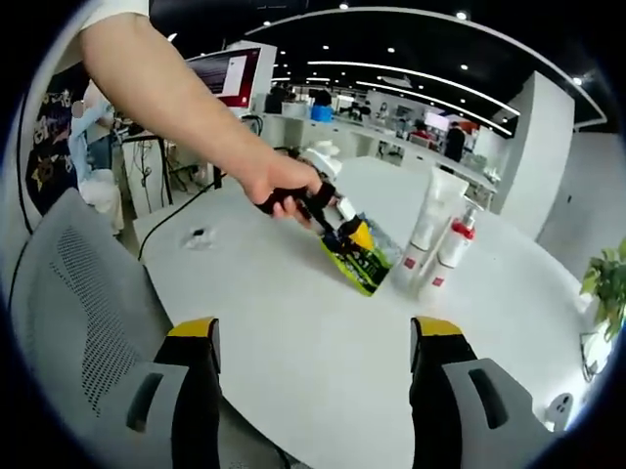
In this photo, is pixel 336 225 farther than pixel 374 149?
No

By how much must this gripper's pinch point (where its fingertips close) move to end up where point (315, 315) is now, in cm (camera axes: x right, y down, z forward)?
(-1.0, 5.2, 12.1)

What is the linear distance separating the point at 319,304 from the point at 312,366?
0.297ft

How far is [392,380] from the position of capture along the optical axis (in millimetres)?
178

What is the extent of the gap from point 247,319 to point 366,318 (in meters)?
0.153

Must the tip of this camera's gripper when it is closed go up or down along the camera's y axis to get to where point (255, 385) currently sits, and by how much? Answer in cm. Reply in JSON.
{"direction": "down", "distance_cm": 10.1}

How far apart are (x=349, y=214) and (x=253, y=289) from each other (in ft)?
0.559

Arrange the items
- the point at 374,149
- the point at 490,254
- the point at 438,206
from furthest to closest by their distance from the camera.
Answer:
the point at 374,149
the point at 490,254
the point at 438,206

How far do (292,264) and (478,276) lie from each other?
1.352 feet

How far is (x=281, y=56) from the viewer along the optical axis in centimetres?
384.1

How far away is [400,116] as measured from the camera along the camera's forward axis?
4.288m

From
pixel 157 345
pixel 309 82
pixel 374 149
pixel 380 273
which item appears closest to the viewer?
pixel 157 345

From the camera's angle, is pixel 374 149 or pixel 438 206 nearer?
pixel 438 206

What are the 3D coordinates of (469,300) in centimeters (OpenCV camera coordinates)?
(29.1, 13.0, 29.1)

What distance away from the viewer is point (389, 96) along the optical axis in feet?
13.737

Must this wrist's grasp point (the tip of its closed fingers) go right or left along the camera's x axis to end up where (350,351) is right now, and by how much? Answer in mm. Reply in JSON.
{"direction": "right", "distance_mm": 31}

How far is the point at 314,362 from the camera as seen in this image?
193 mm

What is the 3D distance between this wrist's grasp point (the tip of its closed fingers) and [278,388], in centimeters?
11.9

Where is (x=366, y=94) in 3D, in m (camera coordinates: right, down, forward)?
(1.331, -3.542, 4.384)

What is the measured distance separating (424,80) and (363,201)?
546.8cm

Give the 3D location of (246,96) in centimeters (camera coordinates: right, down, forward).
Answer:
(-20.3, -40.6, 50.2)

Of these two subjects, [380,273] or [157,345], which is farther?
[380,273]

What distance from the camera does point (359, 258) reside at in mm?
315

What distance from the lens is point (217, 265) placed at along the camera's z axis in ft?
0.950

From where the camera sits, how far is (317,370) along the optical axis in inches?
7.29

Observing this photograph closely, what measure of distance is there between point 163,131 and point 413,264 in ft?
1.186

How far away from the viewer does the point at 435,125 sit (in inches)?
154.89
